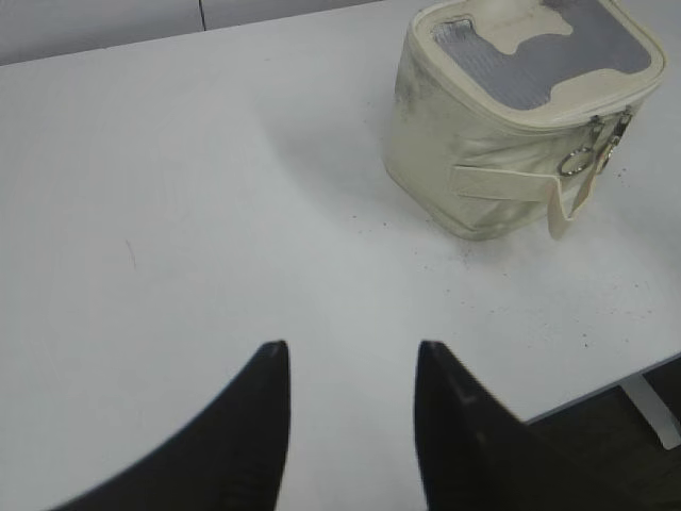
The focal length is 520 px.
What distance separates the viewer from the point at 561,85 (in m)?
0.373

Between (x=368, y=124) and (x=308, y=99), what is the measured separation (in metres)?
0.076

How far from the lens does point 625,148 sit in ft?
1.747

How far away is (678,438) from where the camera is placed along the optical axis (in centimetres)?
88.4

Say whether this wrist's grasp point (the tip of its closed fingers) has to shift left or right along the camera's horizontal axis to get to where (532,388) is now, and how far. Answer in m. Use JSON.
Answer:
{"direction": "right", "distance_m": 0.131}

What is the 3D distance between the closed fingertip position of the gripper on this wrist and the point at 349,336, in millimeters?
270

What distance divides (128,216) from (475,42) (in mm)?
319

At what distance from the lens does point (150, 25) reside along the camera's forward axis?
65.0 centimetres

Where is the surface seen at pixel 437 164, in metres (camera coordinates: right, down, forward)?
(0.078, -0.059, 0.420)

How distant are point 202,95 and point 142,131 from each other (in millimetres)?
80

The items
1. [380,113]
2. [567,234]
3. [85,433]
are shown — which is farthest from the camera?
[380,113]

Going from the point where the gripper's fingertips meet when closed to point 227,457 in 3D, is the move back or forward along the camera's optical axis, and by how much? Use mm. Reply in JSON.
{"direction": "back", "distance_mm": 47}

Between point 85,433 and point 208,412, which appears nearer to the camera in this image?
point 208,412

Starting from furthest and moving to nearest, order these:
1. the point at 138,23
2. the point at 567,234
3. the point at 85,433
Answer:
1. the point at 138,23
2. the point at 567,234
3. the point at 85,433

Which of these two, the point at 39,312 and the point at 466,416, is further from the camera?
the point at 39,312

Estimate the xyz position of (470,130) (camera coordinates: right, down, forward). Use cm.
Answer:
(9.3, -7.7, 37.5)

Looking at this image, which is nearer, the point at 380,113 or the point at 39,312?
the point at 39,312

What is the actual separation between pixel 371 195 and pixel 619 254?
21.7 centimetres

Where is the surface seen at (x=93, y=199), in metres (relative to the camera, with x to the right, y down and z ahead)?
(-0.218, -0.034, 0.465)

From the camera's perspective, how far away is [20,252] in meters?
0.425

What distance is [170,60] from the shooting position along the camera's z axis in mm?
606

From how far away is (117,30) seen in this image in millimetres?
636

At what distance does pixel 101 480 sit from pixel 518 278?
0.329 m

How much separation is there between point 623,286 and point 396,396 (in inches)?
8.32

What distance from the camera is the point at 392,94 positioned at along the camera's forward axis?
1.906ft

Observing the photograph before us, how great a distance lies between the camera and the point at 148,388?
1.173ft

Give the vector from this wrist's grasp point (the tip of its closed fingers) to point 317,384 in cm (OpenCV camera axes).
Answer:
(-1.8, 7.0, 24.3)
